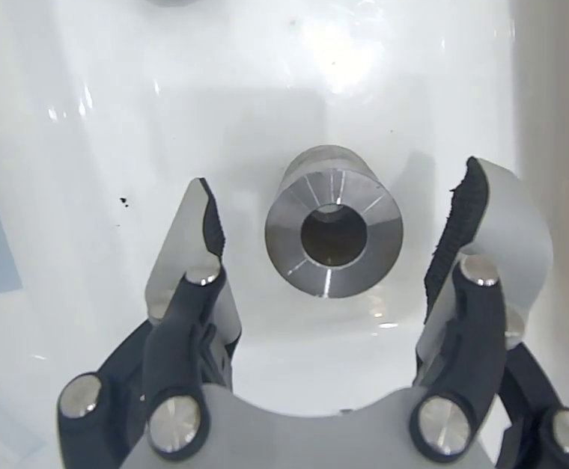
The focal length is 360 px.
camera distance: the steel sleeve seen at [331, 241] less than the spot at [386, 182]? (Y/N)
Y
